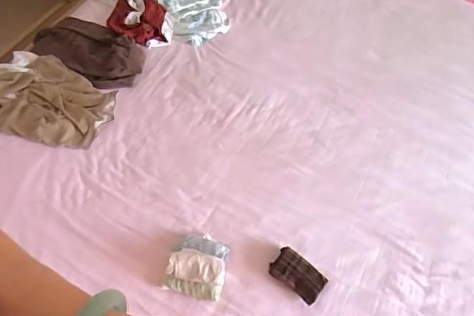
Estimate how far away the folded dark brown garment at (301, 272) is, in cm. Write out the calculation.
Opposite edges: (275, 258), (320, 293)
Actual size ≈ 11.4 cm
Size in the image = √((320 − 275)² + (293 − 258)²) = 57 px
Focal length ≈ 430 px
Distance = focal length × actual size ÷ size in the image = 430 × 11.4 ÷ 57 = 86.0 cm
